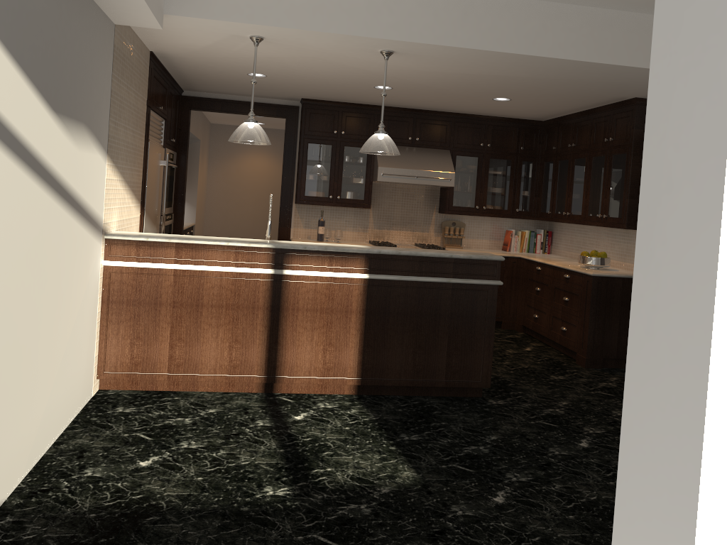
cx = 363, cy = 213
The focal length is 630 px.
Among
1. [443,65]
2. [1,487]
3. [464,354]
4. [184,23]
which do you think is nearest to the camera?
[1,487]

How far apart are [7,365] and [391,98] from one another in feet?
16.5

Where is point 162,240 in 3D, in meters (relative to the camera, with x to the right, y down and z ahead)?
(-1.38, 0.19, 4.30)

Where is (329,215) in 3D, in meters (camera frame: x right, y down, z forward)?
(-0.42, 0.03, 7.81)

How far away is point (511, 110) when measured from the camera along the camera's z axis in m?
7.22

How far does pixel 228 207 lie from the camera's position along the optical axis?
11083mm

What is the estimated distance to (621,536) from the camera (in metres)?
0.83

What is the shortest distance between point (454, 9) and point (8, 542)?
4.00m

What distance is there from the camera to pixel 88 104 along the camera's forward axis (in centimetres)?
366

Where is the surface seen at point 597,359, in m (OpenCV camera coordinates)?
(2.22, 1.39, 5.94)

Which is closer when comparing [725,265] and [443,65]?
[725,265]

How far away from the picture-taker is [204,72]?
6213mm

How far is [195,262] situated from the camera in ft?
14.3

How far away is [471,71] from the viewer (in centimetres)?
529

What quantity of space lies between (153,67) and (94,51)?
1.92 metres

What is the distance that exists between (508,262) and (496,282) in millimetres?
2969

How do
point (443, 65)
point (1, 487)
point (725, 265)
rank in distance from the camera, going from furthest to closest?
point (443, 65) > point (1, 487) > point (725, 265)

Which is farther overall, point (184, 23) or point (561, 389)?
point (561, 389)

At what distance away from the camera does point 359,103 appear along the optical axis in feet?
24.6

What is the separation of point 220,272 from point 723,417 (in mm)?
3944

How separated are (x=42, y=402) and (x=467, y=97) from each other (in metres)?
4.86

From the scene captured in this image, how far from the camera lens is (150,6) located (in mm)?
3750

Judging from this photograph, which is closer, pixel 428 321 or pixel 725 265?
pixel 725 265
